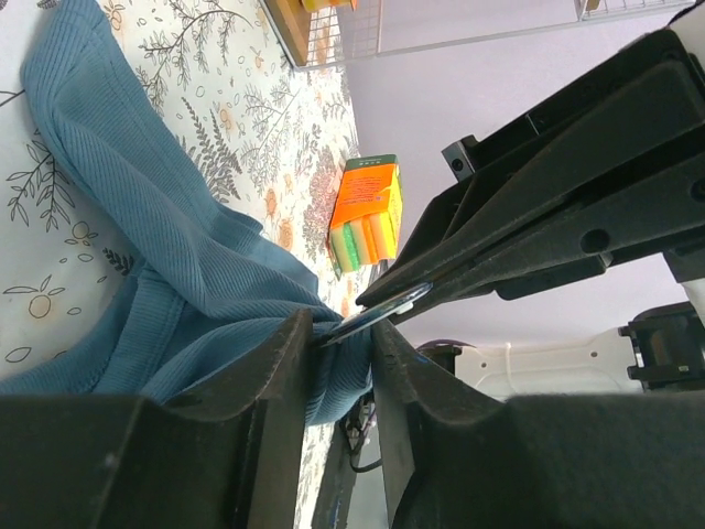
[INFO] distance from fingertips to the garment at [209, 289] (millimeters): 63
